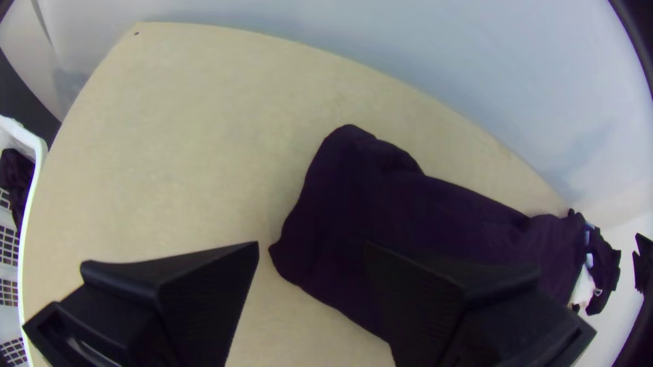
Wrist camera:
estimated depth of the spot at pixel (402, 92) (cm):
24.7
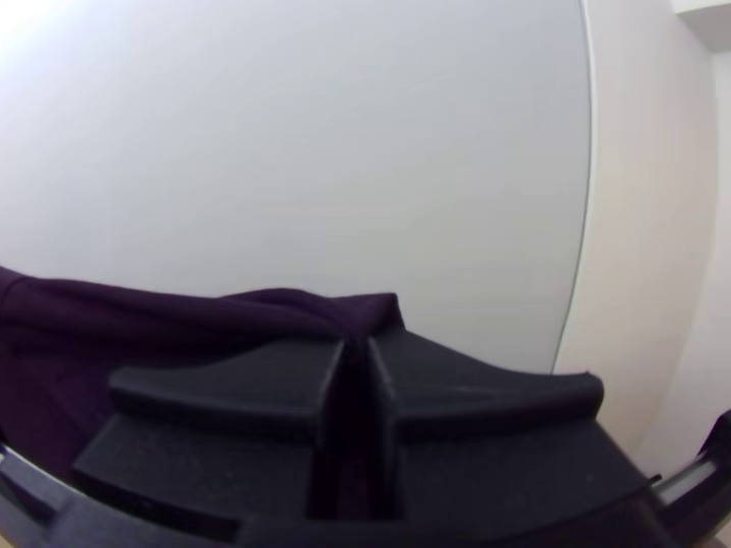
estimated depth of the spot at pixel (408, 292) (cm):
59.3
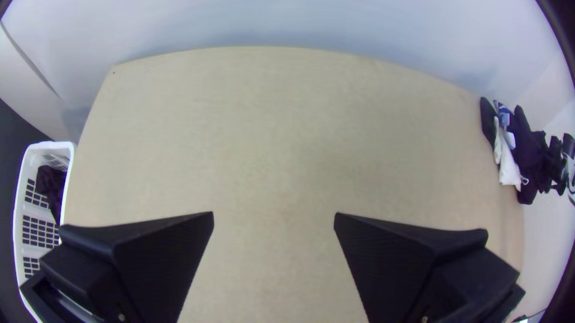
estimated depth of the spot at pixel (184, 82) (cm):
32.7
